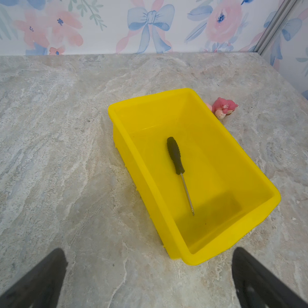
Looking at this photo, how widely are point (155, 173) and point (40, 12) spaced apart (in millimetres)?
430

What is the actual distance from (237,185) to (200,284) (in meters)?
0.156

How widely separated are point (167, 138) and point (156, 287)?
0.240 metres

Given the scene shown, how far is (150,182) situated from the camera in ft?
0.722

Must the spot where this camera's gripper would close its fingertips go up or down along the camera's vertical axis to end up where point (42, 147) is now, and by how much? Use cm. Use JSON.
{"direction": "up", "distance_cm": 6.3}

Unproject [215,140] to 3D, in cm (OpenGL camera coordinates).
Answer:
(11.3, 2.3, -31.9)

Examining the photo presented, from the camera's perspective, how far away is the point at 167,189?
0.302m

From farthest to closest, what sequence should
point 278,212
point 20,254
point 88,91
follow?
1. point 88,91
2. point 278,212
3. point 20,254

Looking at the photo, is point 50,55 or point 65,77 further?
point 50,55

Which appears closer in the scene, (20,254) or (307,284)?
(20,254)

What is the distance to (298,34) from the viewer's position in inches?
24.78

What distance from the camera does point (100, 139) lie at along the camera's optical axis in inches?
13.05

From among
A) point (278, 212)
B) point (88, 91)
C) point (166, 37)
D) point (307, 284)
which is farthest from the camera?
point (166, 37)

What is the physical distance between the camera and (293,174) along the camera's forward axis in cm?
39.3

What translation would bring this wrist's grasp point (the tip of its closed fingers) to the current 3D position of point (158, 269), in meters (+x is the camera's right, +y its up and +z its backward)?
(0.010, -0.098, -0.145)

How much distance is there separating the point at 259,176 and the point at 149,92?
29.9 cm

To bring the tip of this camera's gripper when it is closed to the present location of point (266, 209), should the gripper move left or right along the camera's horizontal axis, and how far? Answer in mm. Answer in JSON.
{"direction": "right", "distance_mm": 158}

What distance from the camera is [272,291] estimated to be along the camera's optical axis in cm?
6.5

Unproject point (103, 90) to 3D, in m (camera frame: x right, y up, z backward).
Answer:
(-0.118, 0.140, -0.406)

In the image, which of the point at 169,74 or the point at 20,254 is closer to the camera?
the point at 20,254

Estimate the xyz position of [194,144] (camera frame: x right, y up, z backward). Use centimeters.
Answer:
(8.5, 1.9, -36.6)

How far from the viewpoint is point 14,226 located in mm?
227

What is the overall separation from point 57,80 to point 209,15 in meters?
0.500

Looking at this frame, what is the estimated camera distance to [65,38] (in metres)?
0.445

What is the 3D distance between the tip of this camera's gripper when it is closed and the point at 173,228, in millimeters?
110

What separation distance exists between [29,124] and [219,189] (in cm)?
37.0

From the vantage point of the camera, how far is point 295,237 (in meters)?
0.311
